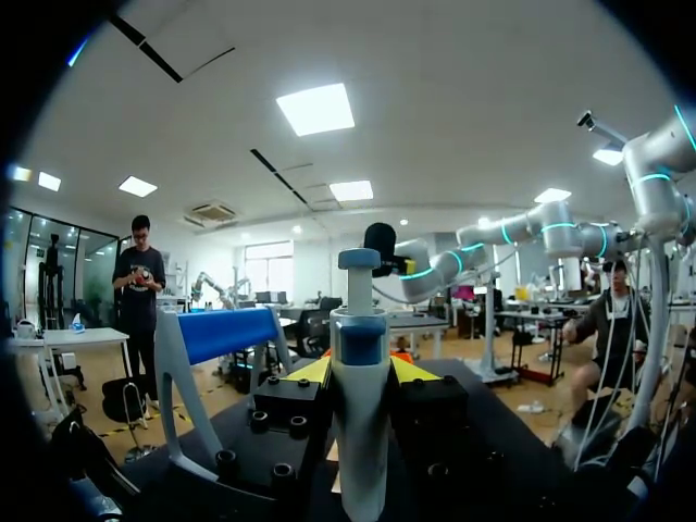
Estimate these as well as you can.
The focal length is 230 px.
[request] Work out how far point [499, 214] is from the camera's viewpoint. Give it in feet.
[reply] about 13.5 feet
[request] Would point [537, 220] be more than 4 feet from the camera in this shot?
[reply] nope
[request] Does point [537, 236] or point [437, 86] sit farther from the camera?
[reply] point [437, 86]
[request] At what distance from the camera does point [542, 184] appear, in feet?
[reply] about 9.0 feet
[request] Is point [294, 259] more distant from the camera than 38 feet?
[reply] nope
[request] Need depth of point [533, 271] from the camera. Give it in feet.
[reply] about 16.5 feet
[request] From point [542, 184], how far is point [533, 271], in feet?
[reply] about 10.6 feet
